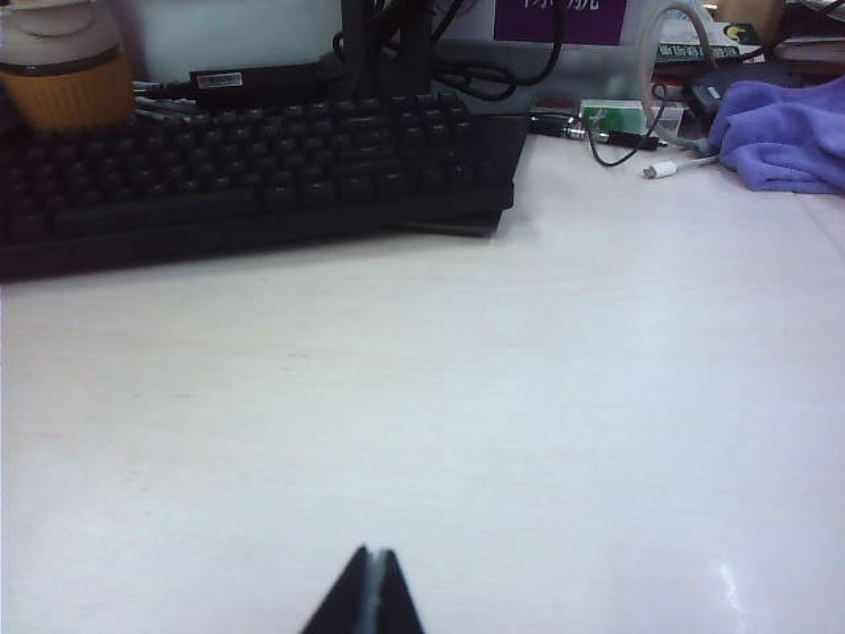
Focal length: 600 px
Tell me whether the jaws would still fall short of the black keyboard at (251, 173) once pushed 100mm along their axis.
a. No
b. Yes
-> b.
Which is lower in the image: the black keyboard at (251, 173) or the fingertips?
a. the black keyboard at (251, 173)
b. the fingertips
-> b.
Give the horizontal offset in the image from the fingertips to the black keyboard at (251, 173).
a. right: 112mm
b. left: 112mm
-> b.
